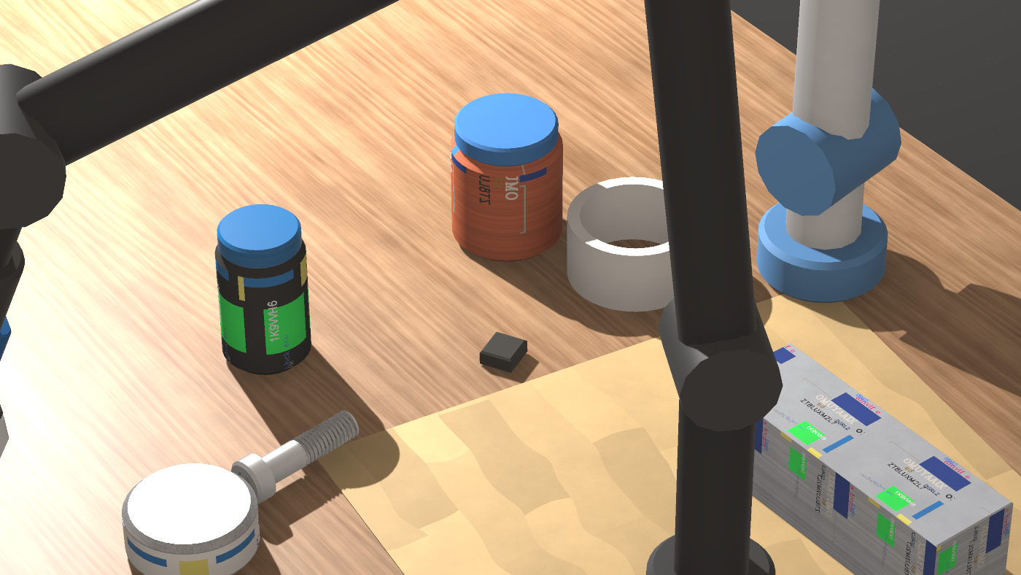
**How far off is the can at pixel column 191, row 522 from whoever took this picture?**
2.01 m

**Which object, the bolt at pixel column 294, row 454 or the point at column 692, row 221, has more distance to the camera?**
The bolt at pixel column 294, row 454

**Estimate depth: the box at pixel column 871, row 483.**
1.98 m

